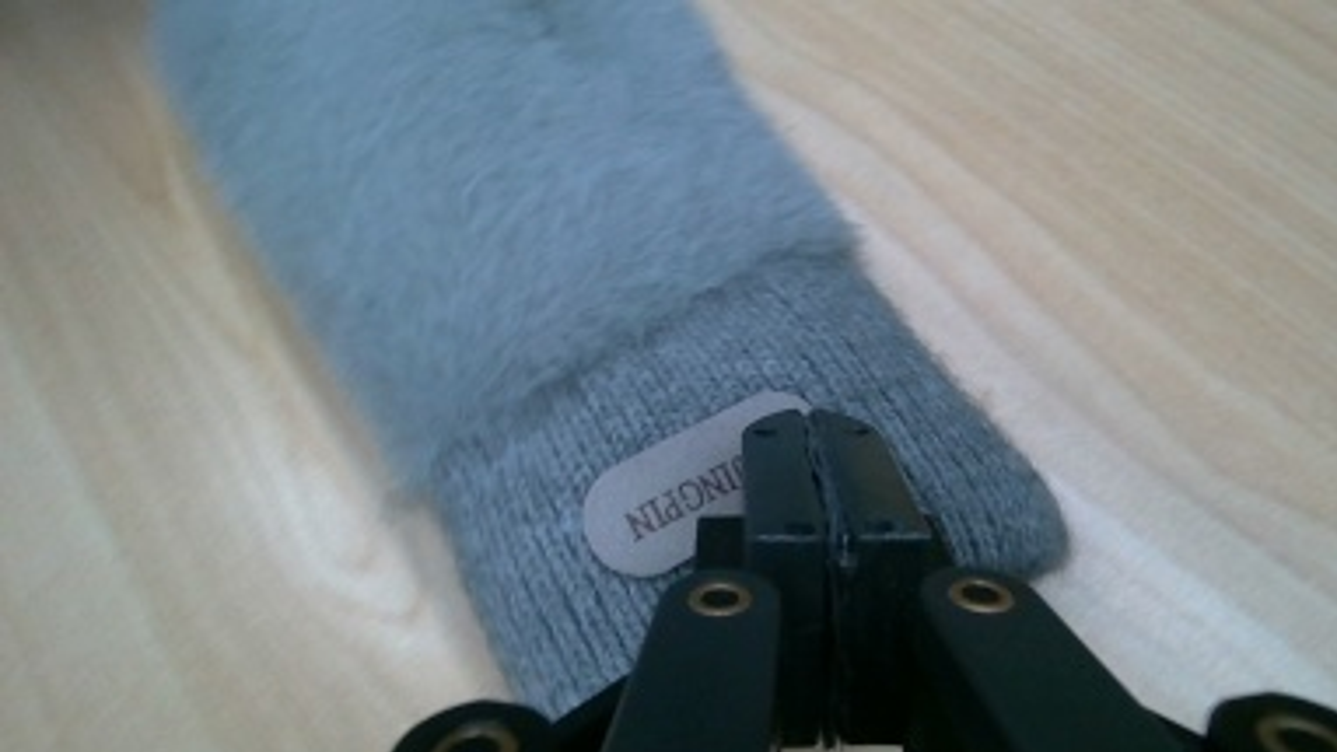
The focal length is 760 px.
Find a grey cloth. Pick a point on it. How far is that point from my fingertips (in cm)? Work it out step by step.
Where the fingertips would meet: at (800, 463), depth ≈ 11.2 cm
Grey cloth: at (547, 236), depth ≈ 15.1 cm
Forward = object depth - fingertip depth = 15.1 - 11.2 = 3.9 cm
Right of the fingertips ≈ -4.7 cm
Down from the fingertips ≈ -4.3 cm
Total distance = sqrt(forward^2 + right^2 + down^2) = sqrt(3.9^2 + (-4.7)^2 + (-4.3)^2) = 7.5 cm
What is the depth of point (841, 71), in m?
0.177
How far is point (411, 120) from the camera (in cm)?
16.2
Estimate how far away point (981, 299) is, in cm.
15.2
